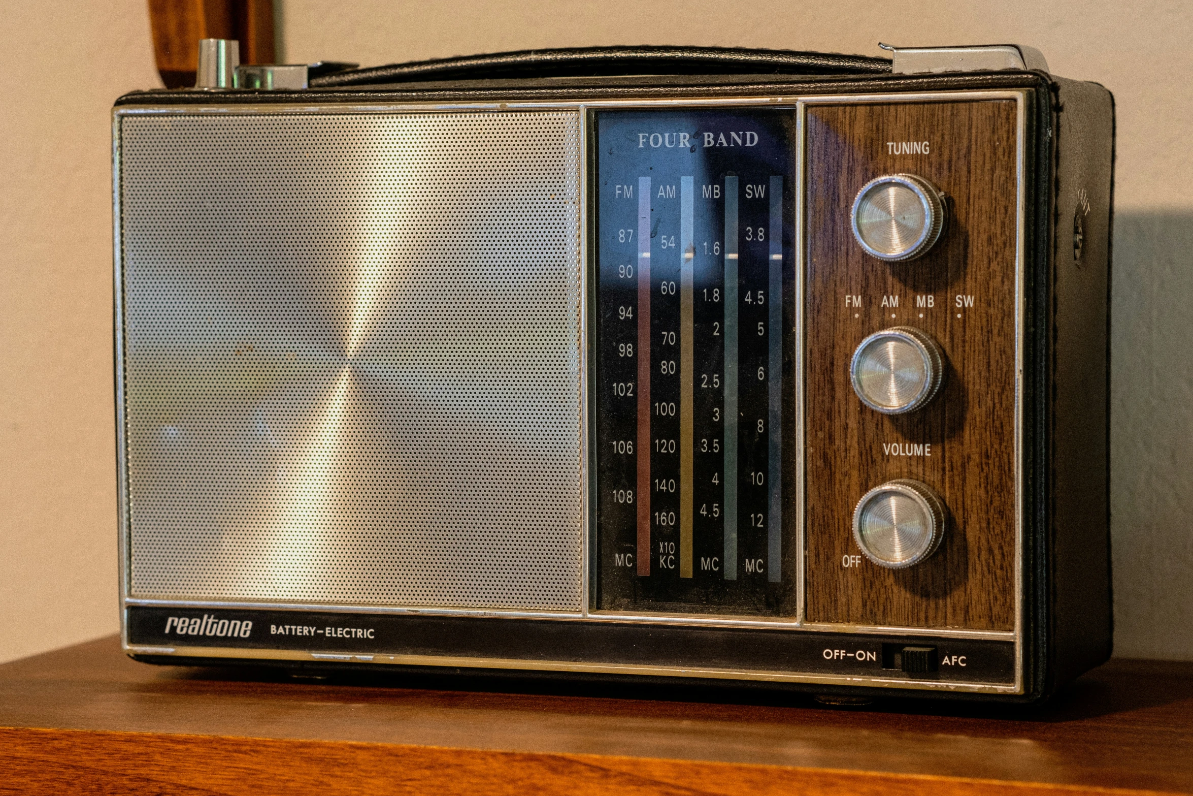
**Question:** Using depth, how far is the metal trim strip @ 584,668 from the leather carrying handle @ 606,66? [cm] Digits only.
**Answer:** 18.0

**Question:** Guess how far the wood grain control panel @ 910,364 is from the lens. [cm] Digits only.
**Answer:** 53.8

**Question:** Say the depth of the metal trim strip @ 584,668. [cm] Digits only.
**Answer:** 56.8

